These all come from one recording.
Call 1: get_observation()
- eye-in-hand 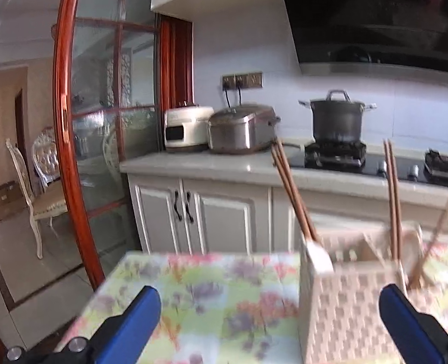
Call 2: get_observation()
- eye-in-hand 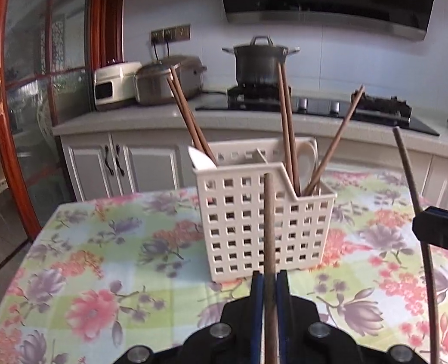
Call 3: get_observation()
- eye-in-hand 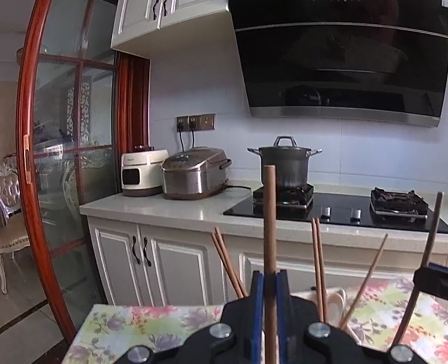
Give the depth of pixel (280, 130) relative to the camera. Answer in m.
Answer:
Approximately 1.315 m.
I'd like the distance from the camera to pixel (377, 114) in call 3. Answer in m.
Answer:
The depth is 1.014 m.
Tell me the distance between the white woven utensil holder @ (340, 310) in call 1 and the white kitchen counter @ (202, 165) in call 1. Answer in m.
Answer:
That's roughly 0.817 m.
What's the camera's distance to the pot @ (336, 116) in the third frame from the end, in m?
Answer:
0.853 m or so.
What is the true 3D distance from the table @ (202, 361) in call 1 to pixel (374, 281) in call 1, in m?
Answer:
About 0.221 m.
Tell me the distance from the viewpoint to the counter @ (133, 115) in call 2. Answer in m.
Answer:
Looks like 0.956 m.
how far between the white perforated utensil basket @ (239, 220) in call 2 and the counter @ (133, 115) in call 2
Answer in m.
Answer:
I get 0.834 m.
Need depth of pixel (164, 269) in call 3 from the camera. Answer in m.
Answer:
Its depth is about 1.031 m.
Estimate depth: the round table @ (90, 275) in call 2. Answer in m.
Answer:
It's 0.329 m away.
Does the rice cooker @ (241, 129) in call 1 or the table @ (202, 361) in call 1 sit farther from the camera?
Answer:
The rice cooker is the farther one.
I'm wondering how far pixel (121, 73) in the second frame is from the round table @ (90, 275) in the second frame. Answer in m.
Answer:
roughly 1.087 m
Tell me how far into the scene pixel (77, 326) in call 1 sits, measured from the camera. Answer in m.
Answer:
The depth is 0.328 m.
